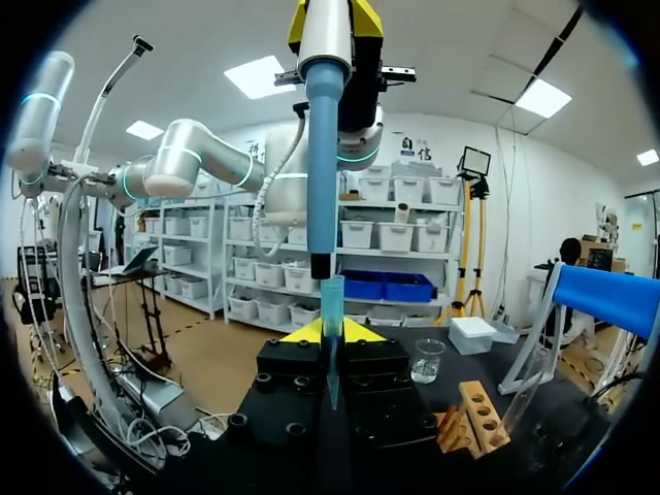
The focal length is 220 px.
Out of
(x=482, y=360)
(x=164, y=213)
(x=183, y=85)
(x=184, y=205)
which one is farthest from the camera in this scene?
(x=164, y=213)

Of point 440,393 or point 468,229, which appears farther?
point 468,229

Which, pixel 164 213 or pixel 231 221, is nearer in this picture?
pixel 231 221

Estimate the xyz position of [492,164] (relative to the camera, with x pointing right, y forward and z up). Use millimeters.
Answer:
(1940, 2035, 941)

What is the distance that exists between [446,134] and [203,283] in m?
3.685

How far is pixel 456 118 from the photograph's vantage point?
6.944ft

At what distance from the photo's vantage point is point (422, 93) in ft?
5.913

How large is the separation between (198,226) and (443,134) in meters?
3.140

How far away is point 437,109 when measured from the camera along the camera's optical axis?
2044 mm

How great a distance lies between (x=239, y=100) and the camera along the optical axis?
208.1cm

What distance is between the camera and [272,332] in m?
2.110

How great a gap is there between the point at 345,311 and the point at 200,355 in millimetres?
1472

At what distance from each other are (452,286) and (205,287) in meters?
3.115

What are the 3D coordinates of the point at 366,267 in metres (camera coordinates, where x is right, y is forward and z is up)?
(0.354, 2.379, -0.293)

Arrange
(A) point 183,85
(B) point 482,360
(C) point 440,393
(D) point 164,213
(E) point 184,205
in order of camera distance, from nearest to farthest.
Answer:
(C) point 440,393
(B) point 482,360
(A) point 183,85
(E) point 184,205
(D) point 164,213

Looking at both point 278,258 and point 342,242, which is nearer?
point 342,242

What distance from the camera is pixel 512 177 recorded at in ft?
6.466

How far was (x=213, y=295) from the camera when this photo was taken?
2.326 metres

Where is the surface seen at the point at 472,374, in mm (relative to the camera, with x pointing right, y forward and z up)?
(313, 348, -303)

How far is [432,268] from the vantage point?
221.9 centimetres

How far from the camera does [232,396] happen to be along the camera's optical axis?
103.7 cm

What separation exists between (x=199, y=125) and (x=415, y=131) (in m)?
2.471

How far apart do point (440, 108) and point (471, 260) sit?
180.7 cm
